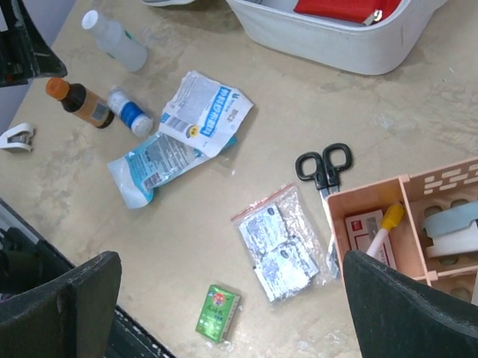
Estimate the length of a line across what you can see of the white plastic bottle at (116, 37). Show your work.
Physical size ≈ 4.1 cm
Opposite edges: (104, 50), (124, 29)
Size in pixels = √((124 - 104)² + (50 - 29)²) = 29 px
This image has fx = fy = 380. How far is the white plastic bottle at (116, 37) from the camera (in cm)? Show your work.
Distance from the camera = focal length · physical size / size in pixels = 380 · 4.1 / 29 = 53.7 cm
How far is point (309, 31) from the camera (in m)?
0.40
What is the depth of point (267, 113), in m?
0.48
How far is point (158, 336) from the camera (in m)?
0.48
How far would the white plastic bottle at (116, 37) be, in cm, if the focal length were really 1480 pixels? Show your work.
Distance from the camera = focal length · physical size / size in pixels = 1480 · 4.1 / 29 = 209.2 cm
